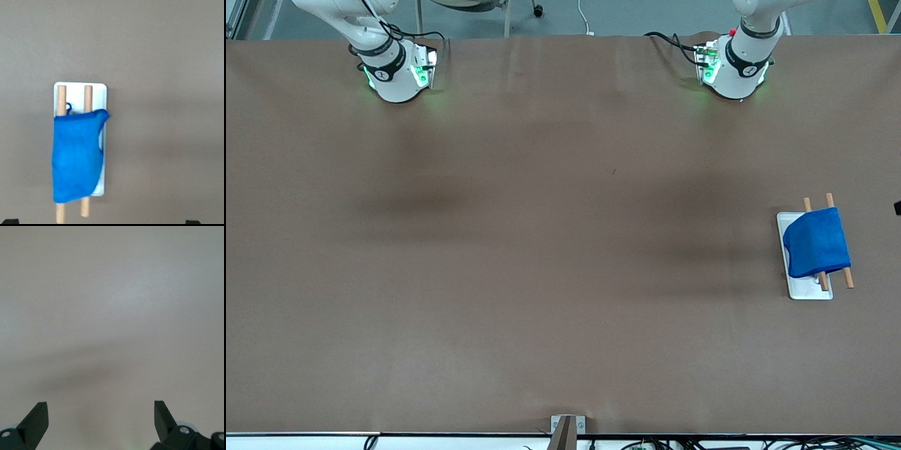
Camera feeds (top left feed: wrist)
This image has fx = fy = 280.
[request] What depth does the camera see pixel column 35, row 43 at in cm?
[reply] 58.0 centimetres
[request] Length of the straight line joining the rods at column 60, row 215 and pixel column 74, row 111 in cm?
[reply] 20.9 centimetres
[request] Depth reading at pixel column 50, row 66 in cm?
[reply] 58.5 centimetres
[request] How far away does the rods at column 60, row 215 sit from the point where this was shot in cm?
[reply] 48.8 centimetres
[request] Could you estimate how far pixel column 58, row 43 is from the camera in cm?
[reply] 58.1 centimetres
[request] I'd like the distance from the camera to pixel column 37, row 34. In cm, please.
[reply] 57.9 centimetres
